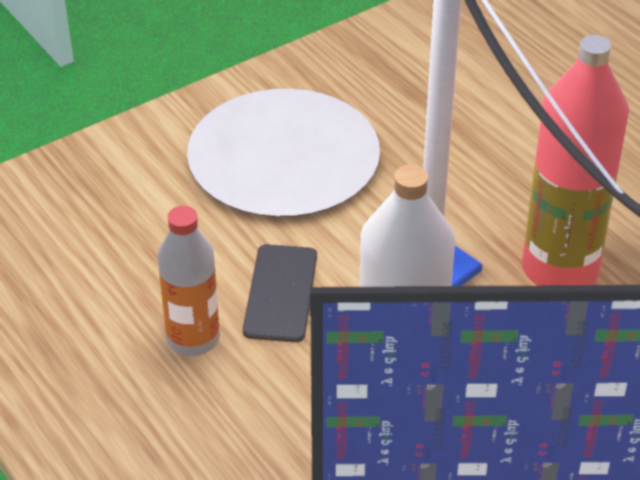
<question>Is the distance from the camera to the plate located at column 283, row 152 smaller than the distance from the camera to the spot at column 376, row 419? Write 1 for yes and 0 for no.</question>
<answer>0</answer>
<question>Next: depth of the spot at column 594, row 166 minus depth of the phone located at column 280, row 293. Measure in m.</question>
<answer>roughly -0.25 metres</answer>
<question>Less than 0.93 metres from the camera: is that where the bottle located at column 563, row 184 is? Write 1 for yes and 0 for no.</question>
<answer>0</answer>
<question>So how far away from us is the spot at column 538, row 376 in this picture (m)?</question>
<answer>roughly 1.12 metres</answer>
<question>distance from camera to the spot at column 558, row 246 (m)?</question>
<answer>roughly 1.63 metres</answer>
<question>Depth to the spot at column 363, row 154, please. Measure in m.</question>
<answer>roughly 1.83 metres</answer>
